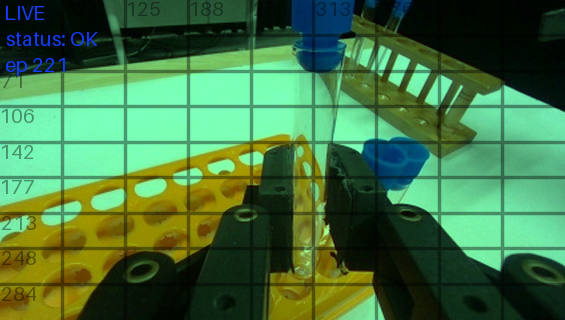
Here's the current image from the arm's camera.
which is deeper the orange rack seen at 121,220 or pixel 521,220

Pixel 521,220 is further away.

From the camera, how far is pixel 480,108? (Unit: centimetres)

Somewhere near 41.5 cm.

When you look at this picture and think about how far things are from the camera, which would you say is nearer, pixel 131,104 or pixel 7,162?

It looks like pixel 7,162 is nearer.

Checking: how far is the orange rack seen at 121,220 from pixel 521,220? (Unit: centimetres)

I get 31.9 cm.

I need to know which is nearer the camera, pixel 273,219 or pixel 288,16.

Pixel 273,219 is the nearer one.

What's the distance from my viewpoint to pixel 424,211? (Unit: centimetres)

About 7.3 cm from the camera.

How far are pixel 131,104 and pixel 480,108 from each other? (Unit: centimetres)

The distance is about 46.2 cm.

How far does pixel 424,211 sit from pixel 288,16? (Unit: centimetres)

The distance is about 264.0 cm.

